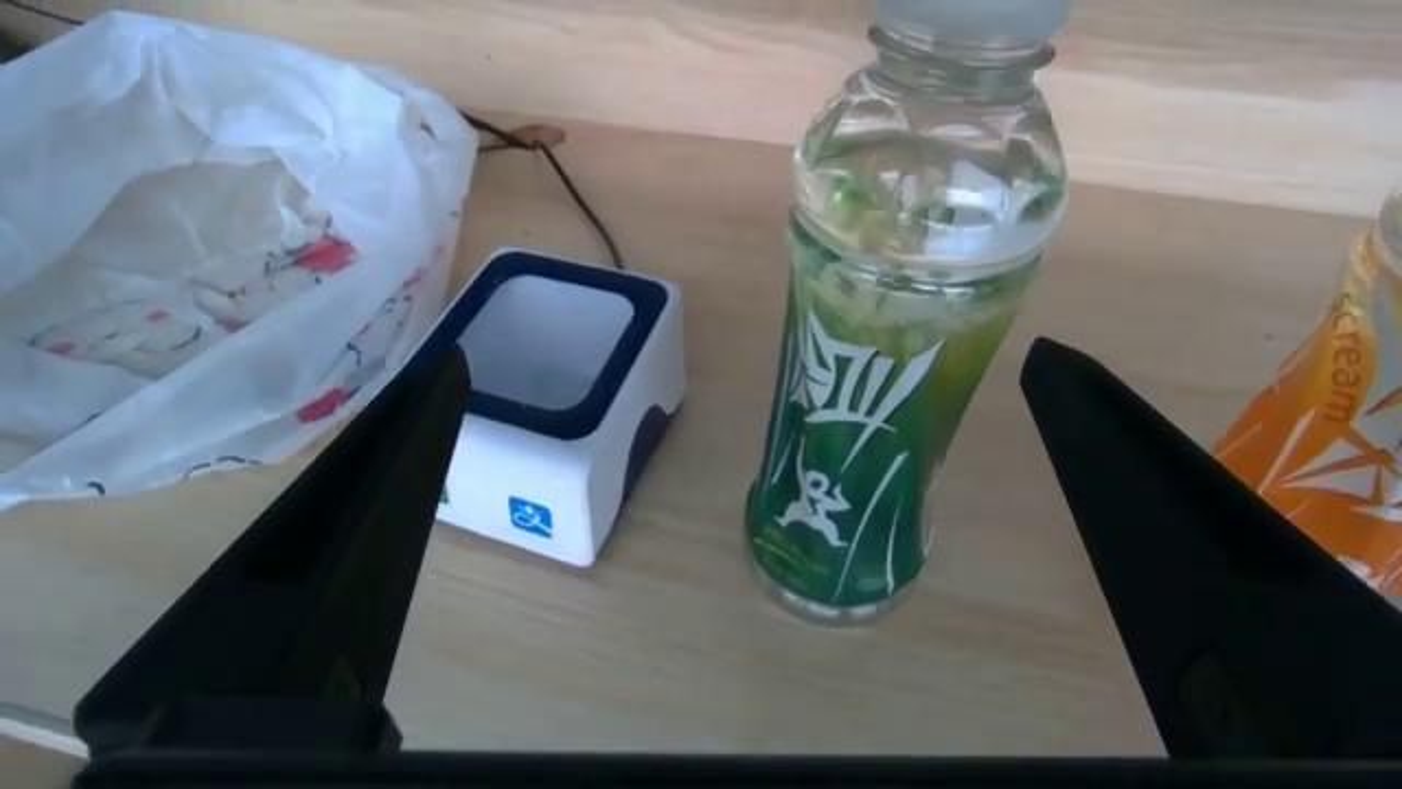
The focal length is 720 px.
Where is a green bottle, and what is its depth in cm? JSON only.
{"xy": [899, 375], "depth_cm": 18.6}
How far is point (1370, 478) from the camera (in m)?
0.187
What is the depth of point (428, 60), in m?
0.602
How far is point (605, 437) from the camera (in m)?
0.270
